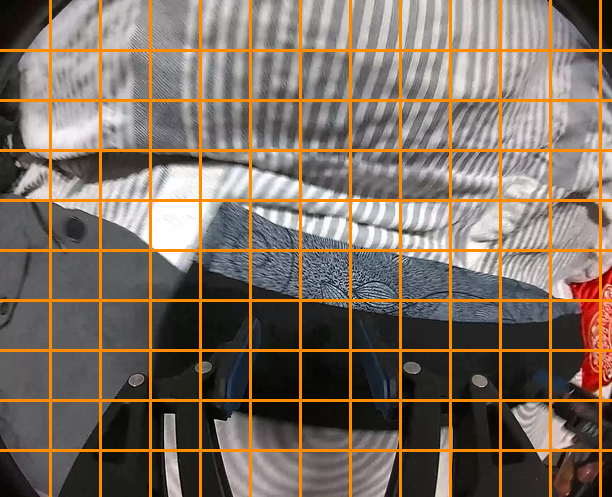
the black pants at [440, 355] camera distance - 0.180 m
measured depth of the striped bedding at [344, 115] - 0.153 m
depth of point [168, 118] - 0.140 m
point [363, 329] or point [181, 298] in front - point [363, 329]
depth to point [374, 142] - 0.172 m
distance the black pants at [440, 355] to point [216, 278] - 0.205 m
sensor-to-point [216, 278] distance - 0.164 m
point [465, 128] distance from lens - 0.144 m
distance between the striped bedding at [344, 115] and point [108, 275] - 0.229 m
